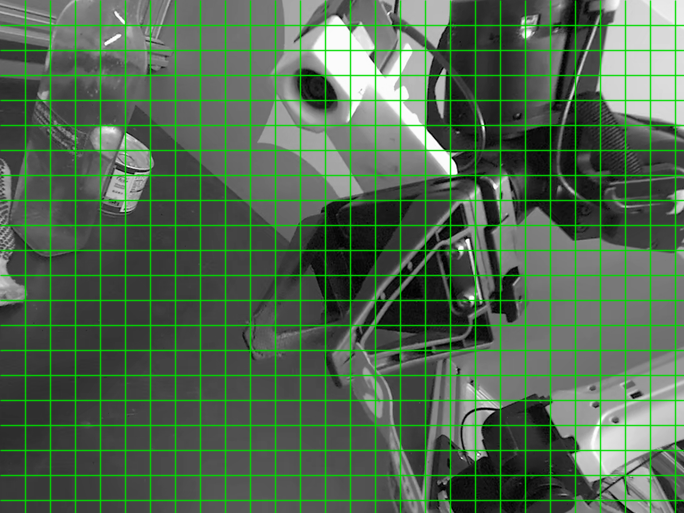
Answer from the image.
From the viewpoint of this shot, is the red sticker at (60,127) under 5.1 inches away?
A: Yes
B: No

B

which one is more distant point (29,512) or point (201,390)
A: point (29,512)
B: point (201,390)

B

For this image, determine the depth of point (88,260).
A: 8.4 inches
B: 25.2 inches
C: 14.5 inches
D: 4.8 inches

C

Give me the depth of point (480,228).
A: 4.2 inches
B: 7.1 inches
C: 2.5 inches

B

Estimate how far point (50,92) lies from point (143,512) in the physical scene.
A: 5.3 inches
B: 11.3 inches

B

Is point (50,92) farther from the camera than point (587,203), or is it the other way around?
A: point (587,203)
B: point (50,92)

B

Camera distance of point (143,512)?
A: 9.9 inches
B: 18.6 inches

A

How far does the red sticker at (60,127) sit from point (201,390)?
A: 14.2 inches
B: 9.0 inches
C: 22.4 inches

B

